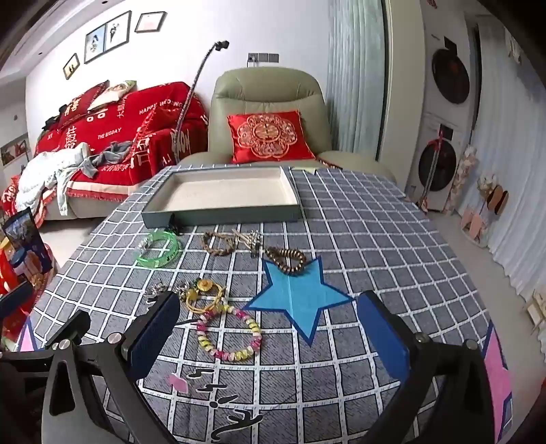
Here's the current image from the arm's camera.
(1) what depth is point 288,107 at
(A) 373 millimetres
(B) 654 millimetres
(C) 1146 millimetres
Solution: C
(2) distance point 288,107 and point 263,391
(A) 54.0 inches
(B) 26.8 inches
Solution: A
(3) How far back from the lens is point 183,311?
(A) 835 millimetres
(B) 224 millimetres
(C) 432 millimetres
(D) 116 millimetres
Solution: B
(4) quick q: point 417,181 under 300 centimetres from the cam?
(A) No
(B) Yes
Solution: B
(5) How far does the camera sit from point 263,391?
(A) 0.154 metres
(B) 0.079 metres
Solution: A
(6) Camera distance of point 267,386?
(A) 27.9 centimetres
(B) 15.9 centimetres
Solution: B
